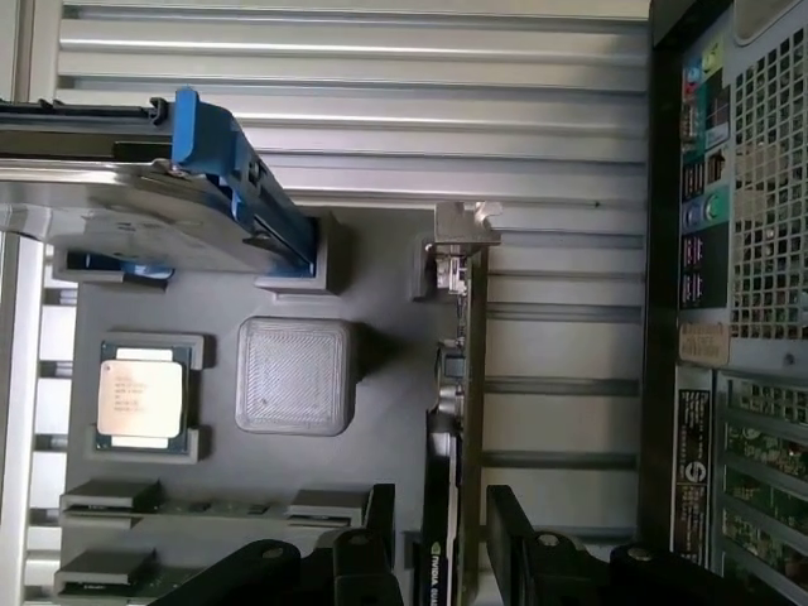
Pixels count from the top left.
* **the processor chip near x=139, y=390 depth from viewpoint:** 25 centimetres.
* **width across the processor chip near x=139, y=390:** 4 centimetres.
